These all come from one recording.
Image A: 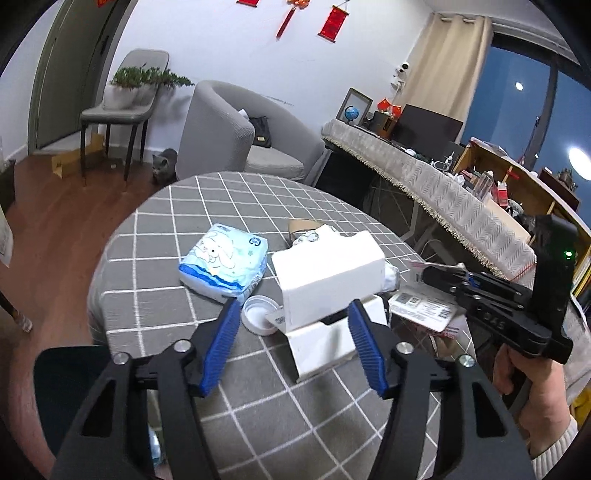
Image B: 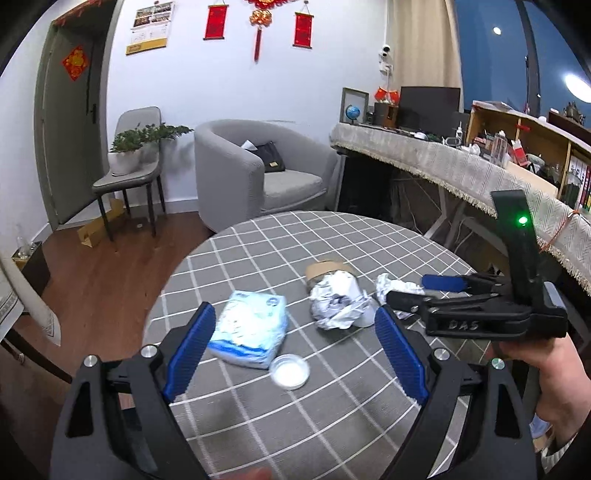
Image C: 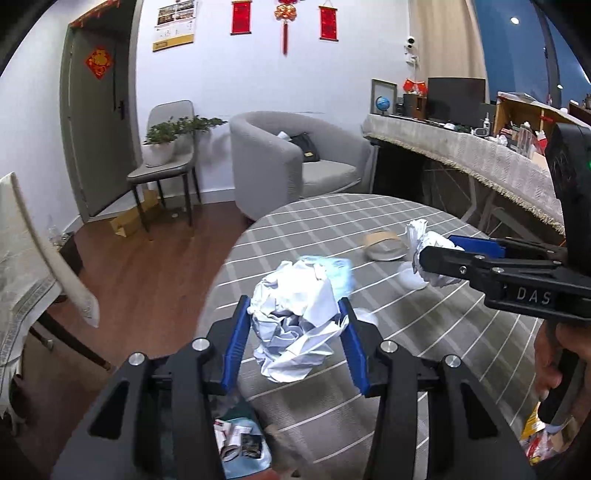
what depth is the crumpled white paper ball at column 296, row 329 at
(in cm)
Looks like 9.6 centimeters.
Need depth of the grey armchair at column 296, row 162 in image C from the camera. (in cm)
85.0 centimeters or so.
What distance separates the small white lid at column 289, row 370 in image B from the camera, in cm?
Estimated at 16.5 centimeters.
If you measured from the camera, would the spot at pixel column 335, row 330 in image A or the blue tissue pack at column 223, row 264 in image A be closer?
Going with the spot at pixel column 335, row 330 in image A.
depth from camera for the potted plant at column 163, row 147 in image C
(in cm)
It's about 106.4 centimeters away.
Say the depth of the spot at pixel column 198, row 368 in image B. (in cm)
16.0 centimeters.
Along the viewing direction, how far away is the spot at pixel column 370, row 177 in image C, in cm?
That's 154.9 centimeters.
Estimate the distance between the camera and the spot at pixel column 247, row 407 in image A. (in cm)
That's 10.6 centimeters.
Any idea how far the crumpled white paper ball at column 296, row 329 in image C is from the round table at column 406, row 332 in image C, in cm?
Just about 14.4 centimeters.
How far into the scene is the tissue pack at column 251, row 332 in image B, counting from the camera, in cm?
Maybe 18.7 centimeters.
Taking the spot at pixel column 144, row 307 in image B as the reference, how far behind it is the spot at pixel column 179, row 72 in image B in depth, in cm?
Approximately 24.5 centimeters.
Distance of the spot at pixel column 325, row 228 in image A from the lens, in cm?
It's about 21.7 centimeters away.
